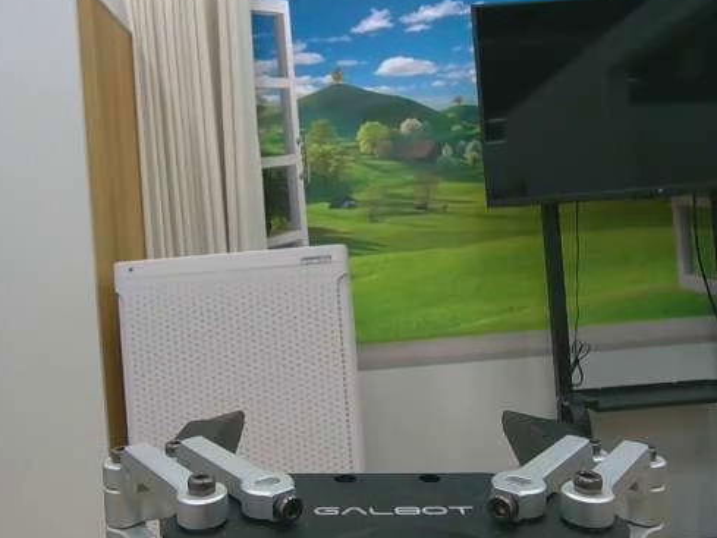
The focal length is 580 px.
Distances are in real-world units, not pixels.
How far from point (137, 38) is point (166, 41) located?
0.091 m

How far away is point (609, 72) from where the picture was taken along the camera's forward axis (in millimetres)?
1604

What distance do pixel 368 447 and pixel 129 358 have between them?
839 mm

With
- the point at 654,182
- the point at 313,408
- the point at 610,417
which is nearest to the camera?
the point at 313,408

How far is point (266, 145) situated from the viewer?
6.185 feet

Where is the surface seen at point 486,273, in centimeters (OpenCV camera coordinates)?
(40.6, 1.7, 185.1)

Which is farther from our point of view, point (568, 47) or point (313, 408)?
point (568, 47)

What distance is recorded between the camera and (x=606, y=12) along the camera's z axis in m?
1.606

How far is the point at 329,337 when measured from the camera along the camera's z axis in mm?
1337

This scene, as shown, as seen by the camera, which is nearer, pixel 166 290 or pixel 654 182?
pixel 166 290

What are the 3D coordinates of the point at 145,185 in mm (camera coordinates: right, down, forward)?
(-639, -250, 1729)

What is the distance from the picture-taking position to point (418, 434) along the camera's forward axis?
1.842 metres

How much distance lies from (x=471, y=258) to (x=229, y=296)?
2.758 feet

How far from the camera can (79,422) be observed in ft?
4.493

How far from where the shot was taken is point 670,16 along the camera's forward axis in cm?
160.8

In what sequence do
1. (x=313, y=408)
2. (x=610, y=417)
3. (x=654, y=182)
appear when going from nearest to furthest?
(x=313, y=408) → (x=654, y=182) → (x=610, y=417)

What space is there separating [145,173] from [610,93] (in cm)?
134.9

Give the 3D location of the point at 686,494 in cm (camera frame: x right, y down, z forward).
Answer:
(103.9, 71.6, 180.5)

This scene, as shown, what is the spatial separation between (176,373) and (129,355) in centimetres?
12.1

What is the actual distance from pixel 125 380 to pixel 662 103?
5.189 ft

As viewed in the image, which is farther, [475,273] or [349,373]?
[475,273]

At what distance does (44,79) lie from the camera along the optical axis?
140.6 cm

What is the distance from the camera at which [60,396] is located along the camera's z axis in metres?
1.374
